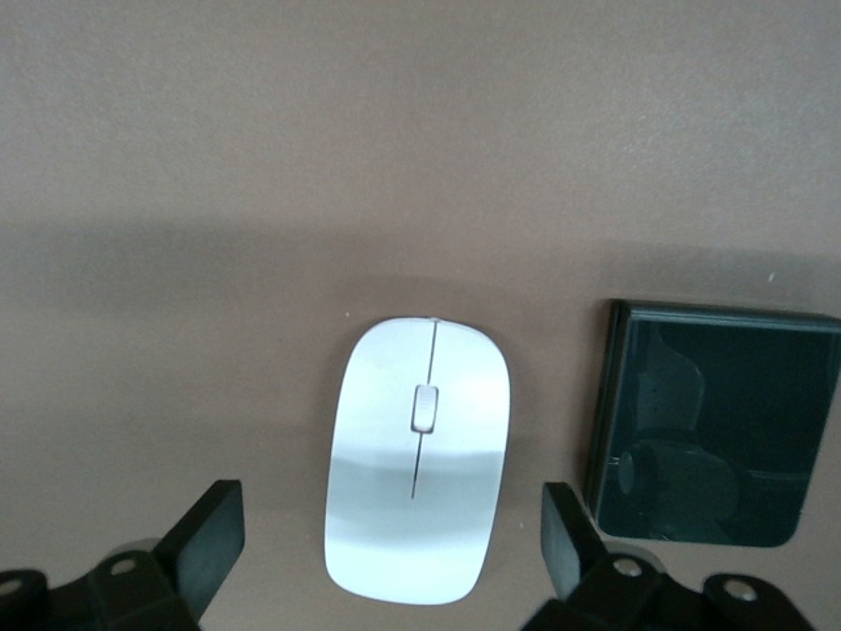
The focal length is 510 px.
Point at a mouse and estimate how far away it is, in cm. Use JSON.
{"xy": [425, 397], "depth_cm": 16.2}
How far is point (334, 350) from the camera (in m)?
0.180
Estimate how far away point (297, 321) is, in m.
0.178
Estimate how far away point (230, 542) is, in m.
0.142
